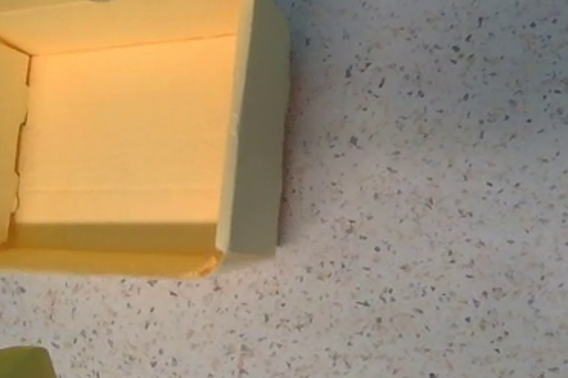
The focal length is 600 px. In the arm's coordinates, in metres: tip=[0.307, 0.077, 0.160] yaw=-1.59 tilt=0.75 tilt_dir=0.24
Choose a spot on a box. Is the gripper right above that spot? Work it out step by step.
Box: pixel (129, 132)
Where the gripper would land: (441, 338)
Offset right in the image ≈ -0.141 m
Offset up in the image ≈ 0.093 m
Image right, in the arm's axes = (cos(yaw), sin(yaw)) = (cos(-1.59), sin(-1.59)) = (-0.019, -1.000)
Image up, in the arm's axes = (-sin(yaw), cos(yaw)) = (1.000, -0.019)
Move = offset right * image right + offset up * image up = -0.141 * (-0.019, -1.000) + 0.093 * (1.000, -0.019) = (0.096, 0.139) m
Goal = tip + move = (0.307, 0.077) + (0.096, 0.139) = (0.403, 0.216) m
Distance to move = sqrt(0.096^2 + 0.139^2) = 0.169 m
Lined up (within 0.02 m)? 0.169 >= 0.02, so no
